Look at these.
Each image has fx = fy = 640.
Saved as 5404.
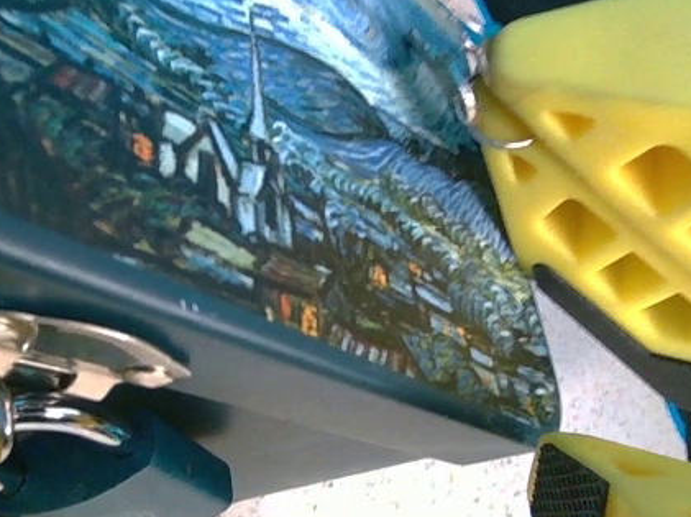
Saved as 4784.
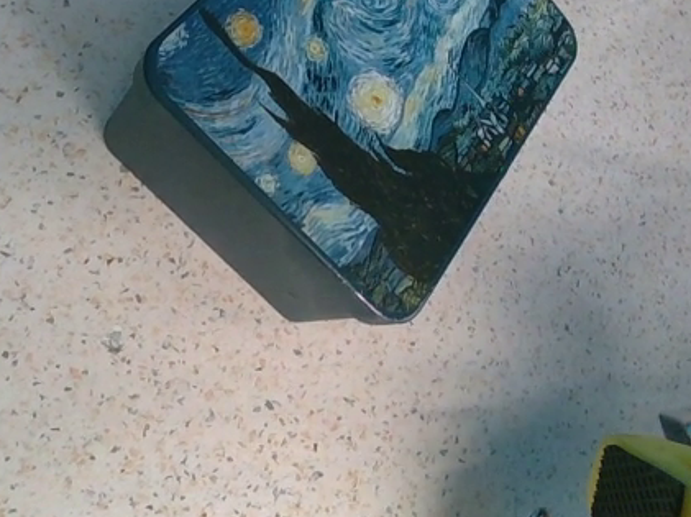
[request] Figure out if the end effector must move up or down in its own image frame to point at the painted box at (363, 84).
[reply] up
